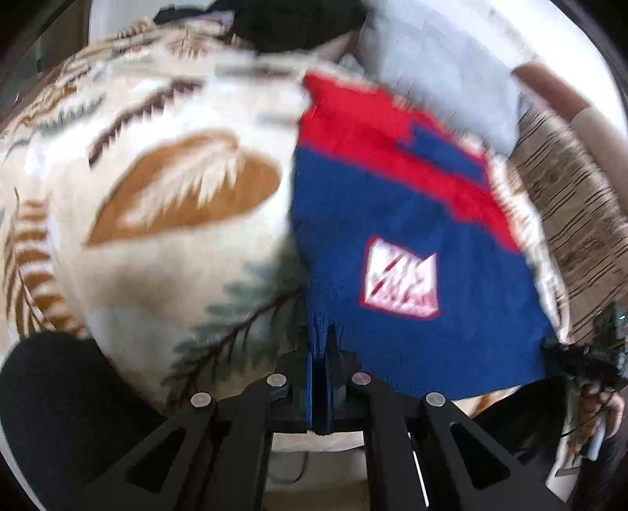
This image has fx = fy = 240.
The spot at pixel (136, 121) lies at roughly 0.16 m from the camera.
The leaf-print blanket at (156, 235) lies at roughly 0.13 m from the camera.
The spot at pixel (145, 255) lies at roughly 0.12 m from the camera.
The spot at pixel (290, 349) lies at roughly 0.13 m from the camera.
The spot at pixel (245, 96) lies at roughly 0.23 m from the camera.
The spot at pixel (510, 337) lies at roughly 0.19 m from the camera.
